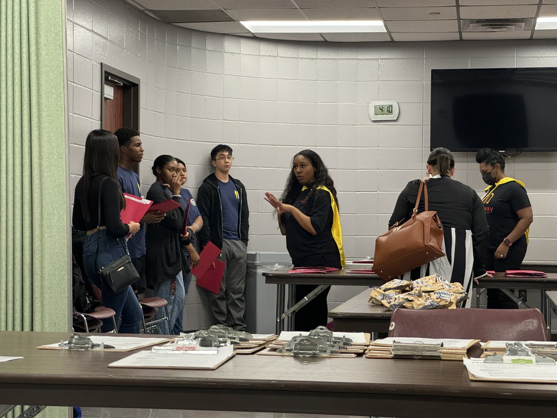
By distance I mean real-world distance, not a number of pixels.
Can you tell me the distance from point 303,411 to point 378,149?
5.78 metres

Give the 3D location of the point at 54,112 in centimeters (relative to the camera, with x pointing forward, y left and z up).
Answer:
(291, 91, 39)

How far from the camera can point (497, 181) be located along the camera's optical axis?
5.80 m

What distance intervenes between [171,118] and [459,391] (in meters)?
5.41

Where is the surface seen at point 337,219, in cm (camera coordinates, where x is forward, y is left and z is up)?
(475, -39, -7)

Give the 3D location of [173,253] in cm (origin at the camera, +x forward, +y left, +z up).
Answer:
(540, 79, -33)

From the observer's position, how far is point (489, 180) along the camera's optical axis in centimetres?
585

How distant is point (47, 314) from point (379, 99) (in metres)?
4.84

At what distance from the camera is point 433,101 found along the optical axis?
6.95 meters

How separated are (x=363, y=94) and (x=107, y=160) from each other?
12.3 feet

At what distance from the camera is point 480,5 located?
5.78m

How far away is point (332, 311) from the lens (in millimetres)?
3111

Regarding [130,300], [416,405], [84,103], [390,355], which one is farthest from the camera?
[84,103]

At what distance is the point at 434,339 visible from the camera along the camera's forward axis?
2.08m

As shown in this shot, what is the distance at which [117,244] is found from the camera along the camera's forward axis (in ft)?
13.0

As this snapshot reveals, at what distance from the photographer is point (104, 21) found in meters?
5.39

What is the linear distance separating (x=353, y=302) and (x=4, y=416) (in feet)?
5.45

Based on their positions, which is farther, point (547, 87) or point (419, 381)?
point (547, 87)

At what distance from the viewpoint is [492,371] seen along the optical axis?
4.94 feet

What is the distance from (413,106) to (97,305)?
4074 millimetres

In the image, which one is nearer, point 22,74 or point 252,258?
point 22,74

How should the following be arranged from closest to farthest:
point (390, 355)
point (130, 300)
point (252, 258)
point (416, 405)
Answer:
point (416, 405) → point (390, 355) → point (130, 300) → point (252, 258)

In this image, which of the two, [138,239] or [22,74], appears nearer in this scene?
[22,74]
